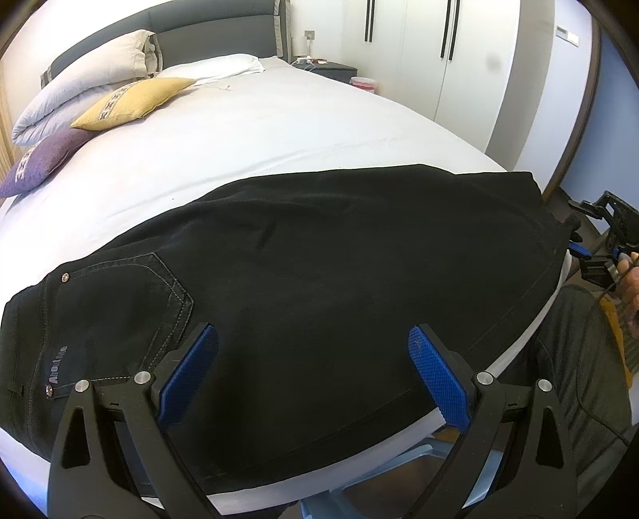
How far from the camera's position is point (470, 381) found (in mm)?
61

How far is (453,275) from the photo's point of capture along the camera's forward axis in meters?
0.171

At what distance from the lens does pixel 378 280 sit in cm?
17.1

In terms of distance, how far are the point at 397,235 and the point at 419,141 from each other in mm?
357

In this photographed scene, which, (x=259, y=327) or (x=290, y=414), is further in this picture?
(x=259, y=327)

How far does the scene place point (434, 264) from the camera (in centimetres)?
17.9

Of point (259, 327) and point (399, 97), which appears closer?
point (259, 327)

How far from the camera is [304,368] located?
0.126 meters

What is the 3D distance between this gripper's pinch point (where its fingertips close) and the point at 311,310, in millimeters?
25

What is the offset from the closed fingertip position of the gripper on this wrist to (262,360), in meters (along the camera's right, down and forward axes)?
(-0.028, 0.023, 0.002)

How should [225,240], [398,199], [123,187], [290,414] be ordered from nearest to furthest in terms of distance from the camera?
[290,414] → [225,240] → [398,199] → [123,187]

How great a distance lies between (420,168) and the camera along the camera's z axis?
278mm

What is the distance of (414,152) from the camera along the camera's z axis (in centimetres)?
39.6

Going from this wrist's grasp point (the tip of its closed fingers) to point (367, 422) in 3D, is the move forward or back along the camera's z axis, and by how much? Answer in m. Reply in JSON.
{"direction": "back", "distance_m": 0.025}

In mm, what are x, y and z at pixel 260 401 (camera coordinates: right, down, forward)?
(-27, 73, 112)

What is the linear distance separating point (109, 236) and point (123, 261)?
0.112 meters

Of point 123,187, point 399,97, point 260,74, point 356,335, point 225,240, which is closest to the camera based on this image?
point 356,335

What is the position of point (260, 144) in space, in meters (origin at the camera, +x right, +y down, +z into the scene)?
(-0.090, -0.198, 0.386)

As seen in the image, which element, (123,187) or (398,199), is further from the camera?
(123,187)

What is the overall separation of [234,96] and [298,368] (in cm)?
85.2

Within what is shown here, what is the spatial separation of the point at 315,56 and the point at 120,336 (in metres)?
2.493

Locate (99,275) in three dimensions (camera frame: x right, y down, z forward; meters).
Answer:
(-0.196, 0.014, 0.166)

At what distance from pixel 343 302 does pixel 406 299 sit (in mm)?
44

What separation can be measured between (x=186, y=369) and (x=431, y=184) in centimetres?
28.7

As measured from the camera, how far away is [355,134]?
0.433 metres

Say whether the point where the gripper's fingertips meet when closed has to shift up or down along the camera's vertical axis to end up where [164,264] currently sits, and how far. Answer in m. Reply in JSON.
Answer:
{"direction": "up", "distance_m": 0.031}

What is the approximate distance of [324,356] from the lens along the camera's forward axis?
5.27 inches
